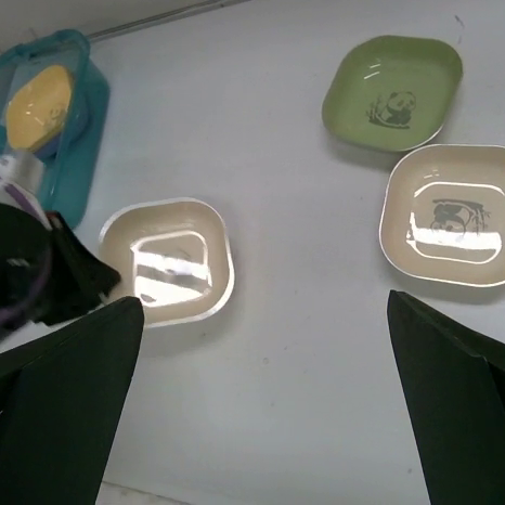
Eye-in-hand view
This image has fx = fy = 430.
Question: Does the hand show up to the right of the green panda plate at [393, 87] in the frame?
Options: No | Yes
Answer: No

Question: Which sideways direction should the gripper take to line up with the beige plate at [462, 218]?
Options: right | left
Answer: right

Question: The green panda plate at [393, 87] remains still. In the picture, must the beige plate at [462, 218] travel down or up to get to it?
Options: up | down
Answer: up

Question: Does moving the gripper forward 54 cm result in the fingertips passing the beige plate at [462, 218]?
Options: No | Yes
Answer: Yes

